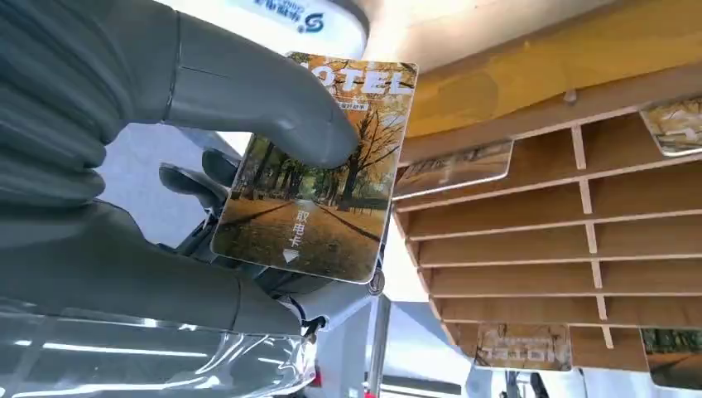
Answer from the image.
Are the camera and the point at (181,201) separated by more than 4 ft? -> yes
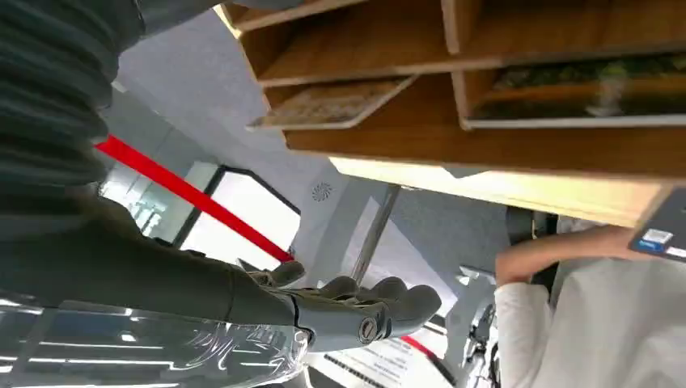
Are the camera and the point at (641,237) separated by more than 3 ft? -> no
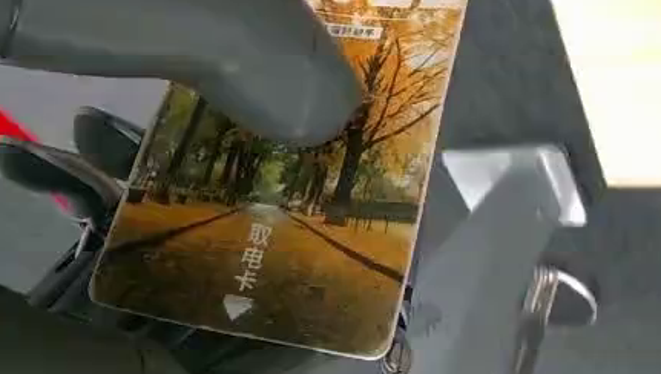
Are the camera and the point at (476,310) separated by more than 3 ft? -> yes
